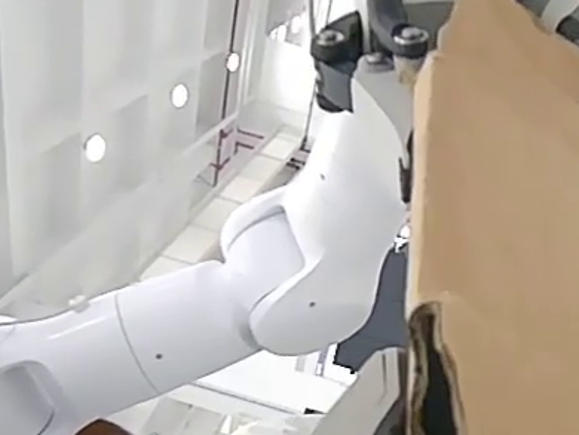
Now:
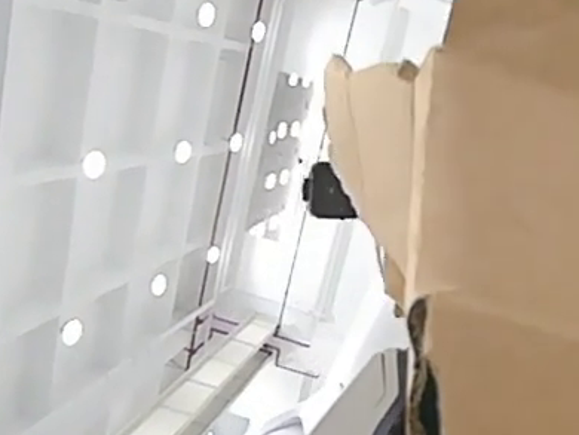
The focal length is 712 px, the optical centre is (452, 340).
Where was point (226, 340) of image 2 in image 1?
[252, 155]
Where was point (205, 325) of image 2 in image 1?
[230, 139]
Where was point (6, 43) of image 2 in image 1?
out of view
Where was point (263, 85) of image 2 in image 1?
out of view
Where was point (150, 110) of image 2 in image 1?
out of view
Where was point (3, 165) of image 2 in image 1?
out of view
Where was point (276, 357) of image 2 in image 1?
[305, 170]
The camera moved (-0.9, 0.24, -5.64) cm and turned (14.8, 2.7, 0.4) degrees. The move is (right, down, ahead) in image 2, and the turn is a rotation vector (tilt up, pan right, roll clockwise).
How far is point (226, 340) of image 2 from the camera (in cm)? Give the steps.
Same point in image 1: (252, 155)
Lens distortion: small
Corrected for the turn = (252, 155) rotated by (-14.8, -2.7, -0.4) degrees = (222, 343)
Parallax in x = 222 - 226 = -4 px, too small to triangulate
Depth by eye ≈ 680.8 cm
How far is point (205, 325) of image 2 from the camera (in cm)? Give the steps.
Same point in image 1: (230, 139)
Lens distortion: small
Corrected for the turn = (230, 139) rotated by (-14.8, -2.7, -0.4) degrees = (201, 328)
Parallax in x = 201 - 205 = -4 px, too small to triangulate
Depth by eye ≈ 684.8 cm
